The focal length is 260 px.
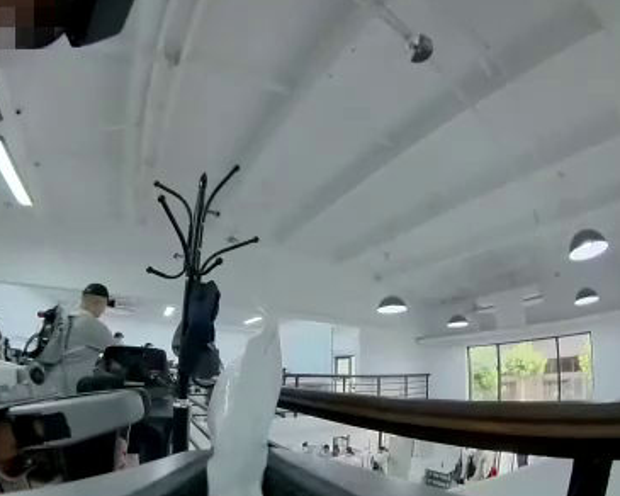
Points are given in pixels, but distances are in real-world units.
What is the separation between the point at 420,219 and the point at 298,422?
4.820 m

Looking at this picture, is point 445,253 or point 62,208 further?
point 445,253

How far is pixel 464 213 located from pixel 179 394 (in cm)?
524.0

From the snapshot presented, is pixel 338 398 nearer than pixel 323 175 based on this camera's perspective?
Yes

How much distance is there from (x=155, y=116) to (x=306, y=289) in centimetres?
425.2

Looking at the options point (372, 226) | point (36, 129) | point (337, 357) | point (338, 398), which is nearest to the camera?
point (338, 398)

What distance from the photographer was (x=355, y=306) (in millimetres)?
6317

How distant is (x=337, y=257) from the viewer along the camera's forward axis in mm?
5817

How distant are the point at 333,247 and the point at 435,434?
5.330 m

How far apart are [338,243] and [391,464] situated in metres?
6.671

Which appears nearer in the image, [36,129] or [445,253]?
[36,129]

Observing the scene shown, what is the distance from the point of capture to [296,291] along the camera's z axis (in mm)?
5507

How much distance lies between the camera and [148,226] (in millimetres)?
4093

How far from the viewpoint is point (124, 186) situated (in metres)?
3.222

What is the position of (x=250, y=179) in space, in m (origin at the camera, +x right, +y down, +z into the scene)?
(-0.836, -1.039, 3.839)

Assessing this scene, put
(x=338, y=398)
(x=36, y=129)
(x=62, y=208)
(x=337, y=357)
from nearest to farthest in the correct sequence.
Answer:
(x=338, y=398), (x=36, y=129), (x=62, y=208), (x=337, y=357)

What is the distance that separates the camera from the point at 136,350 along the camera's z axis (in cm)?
83.6

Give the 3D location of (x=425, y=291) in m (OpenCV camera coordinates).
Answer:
(3.189, 1.054, 7.098)

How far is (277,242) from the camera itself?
5355 millimetres

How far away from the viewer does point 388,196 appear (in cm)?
451.9

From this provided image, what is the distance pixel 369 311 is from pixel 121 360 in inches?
247.02

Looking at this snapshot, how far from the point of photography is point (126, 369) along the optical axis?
0.786 metres

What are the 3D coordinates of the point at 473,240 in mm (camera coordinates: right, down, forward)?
(3348, -294, 5296)
